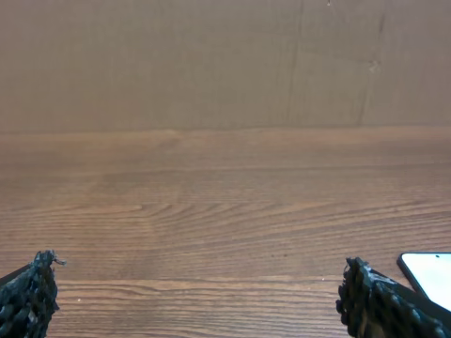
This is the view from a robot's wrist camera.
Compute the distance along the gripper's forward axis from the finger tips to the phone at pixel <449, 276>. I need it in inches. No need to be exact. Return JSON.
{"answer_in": 6}
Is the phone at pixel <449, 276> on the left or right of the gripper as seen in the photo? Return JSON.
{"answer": "right"}
